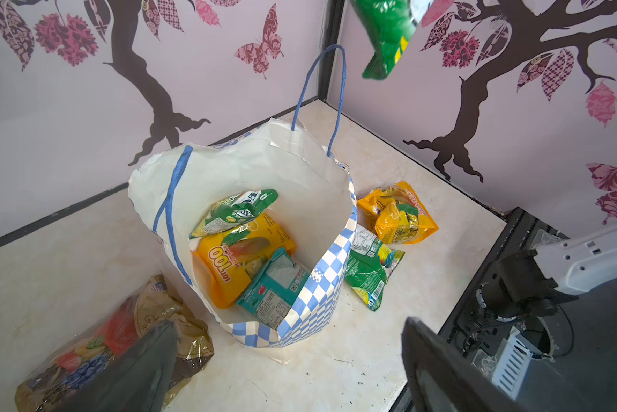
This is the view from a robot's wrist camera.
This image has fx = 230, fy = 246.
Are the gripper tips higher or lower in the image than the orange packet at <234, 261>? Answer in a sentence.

The gripper tips are lower in the image.

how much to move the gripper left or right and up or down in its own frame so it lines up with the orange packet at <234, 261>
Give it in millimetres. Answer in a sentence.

Shift 99 millimetres to the left and 219 millimetres down.

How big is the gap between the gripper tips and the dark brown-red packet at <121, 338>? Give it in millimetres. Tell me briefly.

Around 387 millimetres, I'd say.

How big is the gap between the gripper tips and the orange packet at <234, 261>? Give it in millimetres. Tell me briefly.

Around 382 millimetres, I'd say.

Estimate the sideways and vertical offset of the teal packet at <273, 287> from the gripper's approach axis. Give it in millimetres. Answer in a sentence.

The alignment correction needed for the teal packet at <273, 287> in the gripper's frame is 22 millimetres to the left and 255 millimetres down.

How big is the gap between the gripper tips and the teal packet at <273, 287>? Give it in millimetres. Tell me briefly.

Around 373 millimetres, I'd say.

